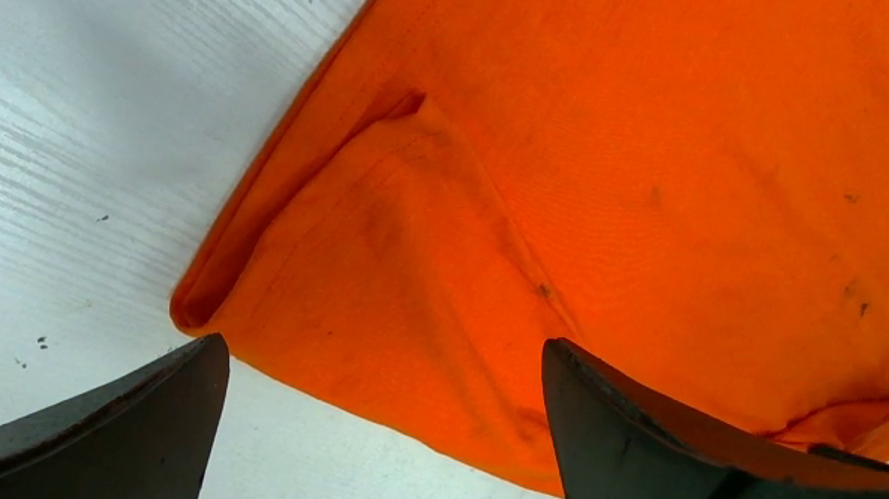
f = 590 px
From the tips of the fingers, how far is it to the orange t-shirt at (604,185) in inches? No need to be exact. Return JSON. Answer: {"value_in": 6}
